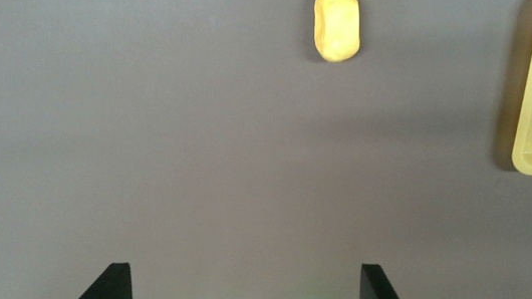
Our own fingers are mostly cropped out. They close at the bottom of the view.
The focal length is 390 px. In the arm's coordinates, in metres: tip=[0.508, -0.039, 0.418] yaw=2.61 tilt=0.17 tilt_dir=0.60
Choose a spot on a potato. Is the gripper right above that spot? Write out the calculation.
Potato: at (336, 25)
Spot straight below the gripper: (284, 118)
Error right in the picture ~ 0.066 m
Error up in the picture ~ 0.121 m
Picture right, in the arm's axes = (cos(yaw), sin(yaw)) = (cos(2.61), sin(2.61)) = (-0.862, 0.507)
Picture up, in the arm's axes = (-sin(yaw), cos(yaw)) = (-0.507, -0.862)
Move = error right * picture right + error up * picture up = 0.066 * (-0.862, 0.507) + 0.121 * (-0.507, -0.862) = (-0.118, -0.071) m
New position = tip + move = (0.508, -0.039) + (-0.118, -0.071) = (0.390, -0.110) m
Length of the move = sqrt((-0.118)**2 + (-0.071)**2) = 0.138 m
Lined up (within 0.02 m)? 0.138 >= 0.02, so no
